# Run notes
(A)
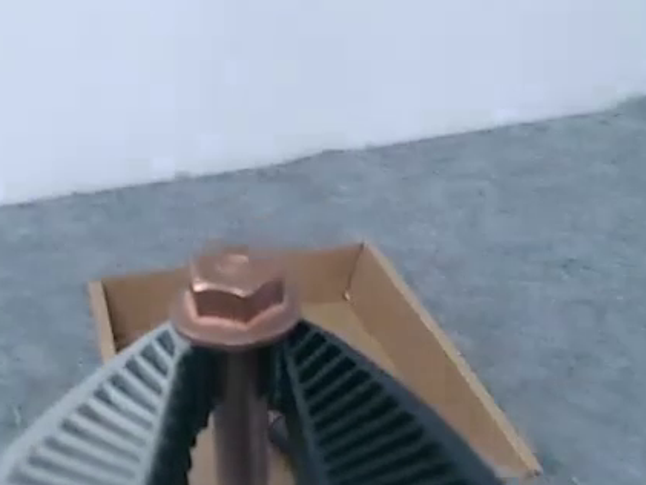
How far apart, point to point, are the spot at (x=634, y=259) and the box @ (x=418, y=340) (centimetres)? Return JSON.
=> {"estimate_cm": 19.1}
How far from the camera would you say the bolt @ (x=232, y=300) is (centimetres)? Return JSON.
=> {"estimate_cm": 10.4}
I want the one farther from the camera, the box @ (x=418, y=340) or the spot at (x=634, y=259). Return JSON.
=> {"estimate": "spot at (x=634, y=259)"}
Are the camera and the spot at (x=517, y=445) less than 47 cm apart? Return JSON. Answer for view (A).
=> {"estimate": true}
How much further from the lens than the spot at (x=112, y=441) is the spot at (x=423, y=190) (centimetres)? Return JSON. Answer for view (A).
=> {"estimate_cm": 40.4}
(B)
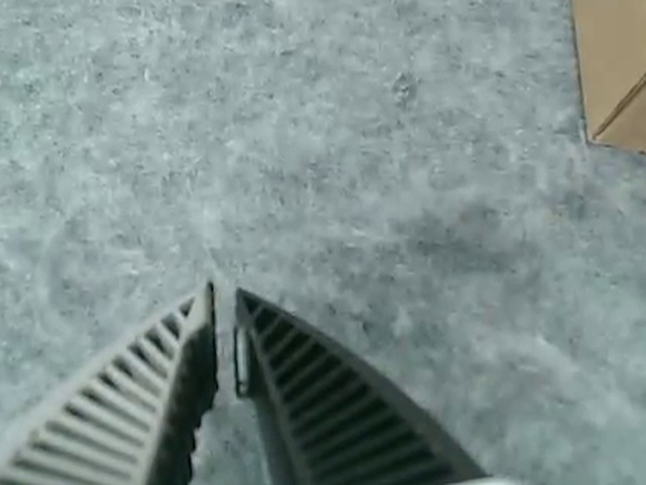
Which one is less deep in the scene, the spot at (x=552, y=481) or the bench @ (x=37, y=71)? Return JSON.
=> {"estimate": "spot at (x=552, y=481)"}
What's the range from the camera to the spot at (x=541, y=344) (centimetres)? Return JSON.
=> {"estimate_cm": 18.1}
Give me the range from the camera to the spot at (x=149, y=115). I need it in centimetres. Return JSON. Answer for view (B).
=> {"estimate_cm": 19.9}
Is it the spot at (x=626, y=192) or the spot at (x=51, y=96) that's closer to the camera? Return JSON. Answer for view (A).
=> {"estimate": "spot at (x=51, y=96)"}
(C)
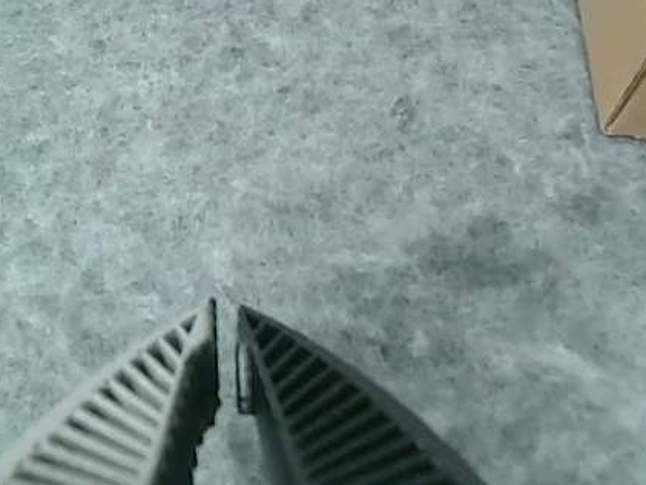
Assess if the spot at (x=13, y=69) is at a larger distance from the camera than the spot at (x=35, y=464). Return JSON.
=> {"estimate": true}
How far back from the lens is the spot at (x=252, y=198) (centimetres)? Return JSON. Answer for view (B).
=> {"estimate_cm": 19.0}
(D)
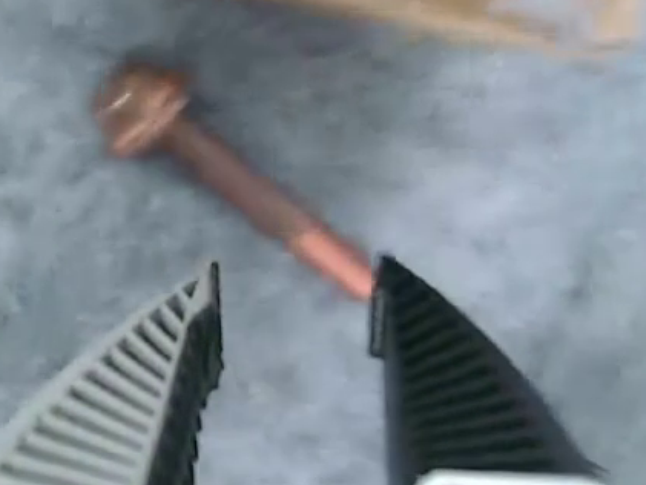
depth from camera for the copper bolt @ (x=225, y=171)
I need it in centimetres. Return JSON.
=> {"estimate_cm": 14.1}
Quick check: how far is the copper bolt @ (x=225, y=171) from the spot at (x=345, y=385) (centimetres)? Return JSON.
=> {"estimate_cm": 5.8}
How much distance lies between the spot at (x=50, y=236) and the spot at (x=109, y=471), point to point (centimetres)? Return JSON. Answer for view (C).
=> {"estimate_cm": 11.8}
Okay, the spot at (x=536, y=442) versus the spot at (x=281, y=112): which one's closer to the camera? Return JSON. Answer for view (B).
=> {"estimate": "spot at (x=536, y=442)"}
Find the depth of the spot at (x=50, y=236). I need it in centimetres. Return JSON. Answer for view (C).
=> {"estimate_cm": 19.3}
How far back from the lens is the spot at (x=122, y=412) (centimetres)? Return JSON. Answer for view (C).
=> {"estimate_cm": 10.1}
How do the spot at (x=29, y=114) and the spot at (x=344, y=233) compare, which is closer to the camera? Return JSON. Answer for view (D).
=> {"estimate": "spot at (x=29, y=114)"}
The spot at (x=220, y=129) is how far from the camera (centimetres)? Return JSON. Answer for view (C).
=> {"estimate_cm": 21.0}
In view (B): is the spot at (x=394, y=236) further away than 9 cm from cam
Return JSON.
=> {"estimate": true}
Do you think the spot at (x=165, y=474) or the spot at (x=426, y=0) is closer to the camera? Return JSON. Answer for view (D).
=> {"estimate": "spot at (x=165, y=474)"}
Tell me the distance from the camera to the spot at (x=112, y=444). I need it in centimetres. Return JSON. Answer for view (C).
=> {"estimate_cm": 9.6}
